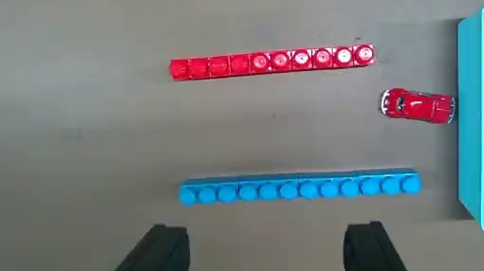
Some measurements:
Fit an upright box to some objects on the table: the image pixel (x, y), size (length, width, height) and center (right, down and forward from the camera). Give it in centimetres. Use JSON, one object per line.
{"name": "blue toy brick strip", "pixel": [311, 186], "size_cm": [36.9, 3.5, 5.4], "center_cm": [9.1, 7.8, 58.6]}
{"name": "red toy car", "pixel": [396, 102], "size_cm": [10.9, 4.5, 2.3], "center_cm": [27.6, -4.6, 54.9]}

